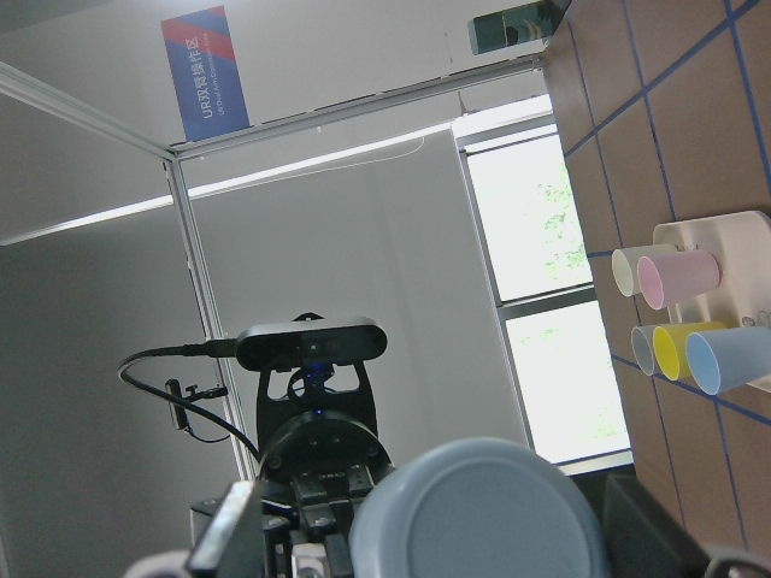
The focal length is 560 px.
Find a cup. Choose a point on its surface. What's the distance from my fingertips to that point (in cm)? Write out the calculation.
Where the fingertips would meet: at (430, 494), depth ≈ 16.0 cm
Cup: at (672, 277), depth ≈ 73.1 cm
Forward = object depth - fingertip depth = 73.1 - 16.0 = 57.1 cm
Right of the fingertips ≈ 35.7 cm
Down from the fingertips ≈ -7.0 cm
Total distance = sqrt(forward^2 + right^2 + down^2) = sqrt(57.1^2 + 35.7^2 + (-7.0)^2) = 67.7 cm
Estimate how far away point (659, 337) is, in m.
0.786
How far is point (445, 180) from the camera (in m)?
2.564
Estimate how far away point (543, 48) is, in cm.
127.5
